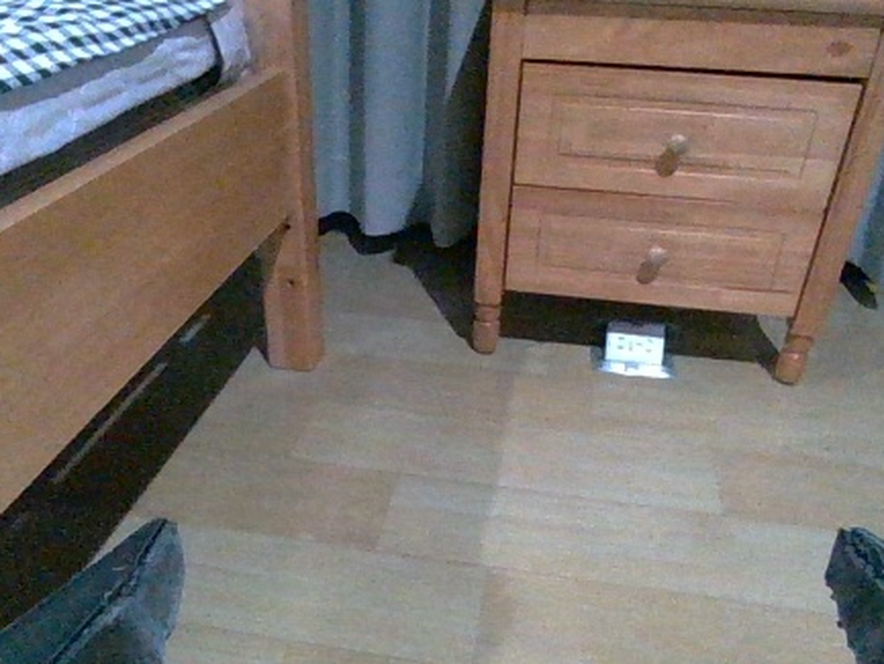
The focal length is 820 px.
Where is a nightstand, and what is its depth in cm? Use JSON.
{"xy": [686, 125], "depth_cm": 93.1}
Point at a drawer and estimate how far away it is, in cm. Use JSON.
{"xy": [754, 141], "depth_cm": 92.6}
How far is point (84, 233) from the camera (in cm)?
51.9
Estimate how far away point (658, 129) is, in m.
0.94
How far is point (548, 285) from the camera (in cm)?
105.6
